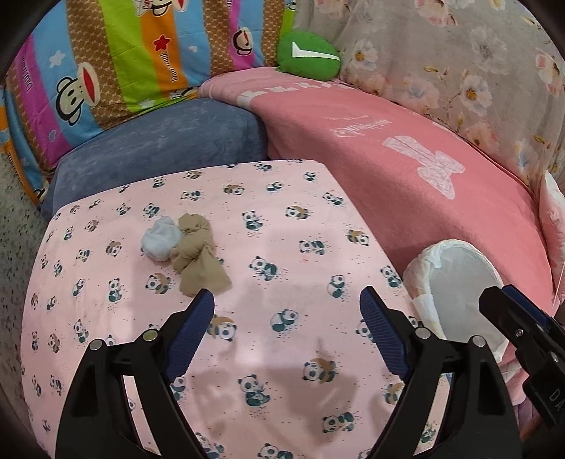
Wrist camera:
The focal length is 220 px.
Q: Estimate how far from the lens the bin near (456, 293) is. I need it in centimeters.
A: In this image, the depth of the bin near (456, 293) is roughly 36.5 cm.
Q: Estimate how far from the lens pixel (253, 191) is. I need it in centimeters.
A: In this image, the depth of pixel (253, 191) is roughly 36.2 cm.
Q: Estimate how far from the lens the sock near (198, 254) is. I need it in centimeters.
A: In this image, the depth of the sock near (198, 254) is roughly 24.6 cm.
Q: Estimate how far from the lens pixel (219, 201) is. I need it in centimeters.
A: In this image, the depth of pixel (219, 201) is roughly 33.8 cm.
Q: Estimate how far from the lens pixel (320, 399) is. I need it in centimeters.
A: In this image, the depth of pixel (320, 399) is roughly 17.3 cm.
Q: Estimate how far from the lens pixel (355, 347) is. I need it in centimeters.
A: In this image, the depth of pixel (355, 347) is roughly 21.3 cm.
